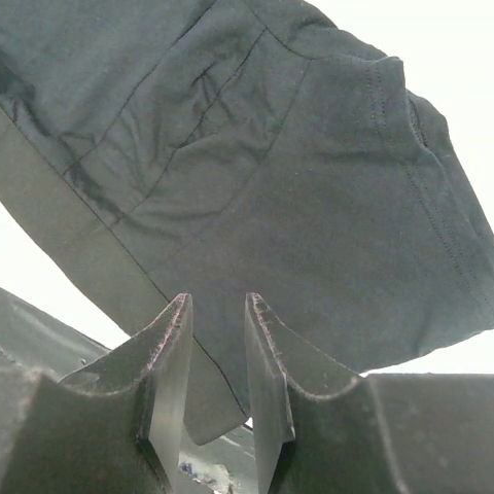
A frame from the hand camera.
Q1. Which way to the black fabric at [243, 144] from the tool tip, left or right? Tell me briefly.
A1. To bring the tool in line with the black fabric at [243, 144], nudge it right.

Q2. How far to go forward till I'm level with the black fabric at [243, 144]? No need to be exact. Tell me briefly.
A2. To be level with the black fabric at [243, 144], the gripper must still advance 11 cm.

